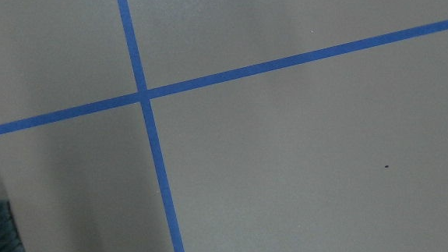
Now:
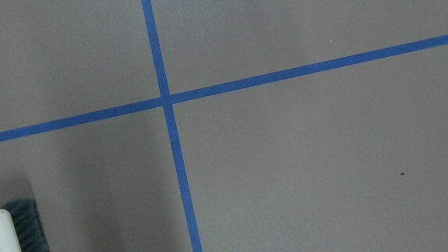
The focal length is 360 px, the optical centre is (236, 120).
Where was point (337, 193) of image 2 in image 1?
[321, 187]
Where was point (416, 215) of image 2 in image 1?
[401, 208]
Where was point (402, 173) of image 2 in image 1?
[386, 166]
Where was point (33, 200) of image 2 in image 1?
[7, 201]
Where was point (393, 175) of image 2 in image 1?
[377, 168]
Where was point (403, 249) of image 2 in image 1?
[388, 242]
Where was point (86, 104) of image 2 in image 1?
[60, 101]
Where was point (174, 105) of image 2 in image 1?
[151, 100]
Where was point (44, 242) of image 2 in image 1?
[19, 244]
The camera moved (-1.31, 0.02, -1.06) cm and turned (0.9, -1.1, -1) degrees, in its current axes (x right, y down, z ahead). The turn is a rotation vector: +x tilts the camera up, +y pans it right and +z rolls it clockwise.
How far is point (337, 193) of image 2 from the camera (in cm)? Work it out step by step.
Same point in image 1: (321, 187)
Lens distortion: small
Corrected for the turn = (321, 187) rotated by (-0.9, 1.1, 1) degrees = (327, 195)
Shift in x = 327 - 337 = -10 px
Pixels from centre = 327 - 236 = 91 px
Depth = (focal length × move right - pixels from centre × move ahead) / shift = (360 × (-1.31) - 91 × (-1.06)) / (-10) = (-471.6 - (-96.46)) / (-10) = -375.14 / (-10) = 37.5 cm
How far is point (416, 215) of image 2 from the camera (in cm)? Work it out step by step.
Same point in image 1: (401, 208)
Lens distortion: small
Corrected for the turn = (401, 208) rotated by (-0.9, 1.1, 1) degrees = (408, 218)
Shift in x = 408 - 416 = -8 px, too small to triangulate
Depth ≈ 38.5 cm
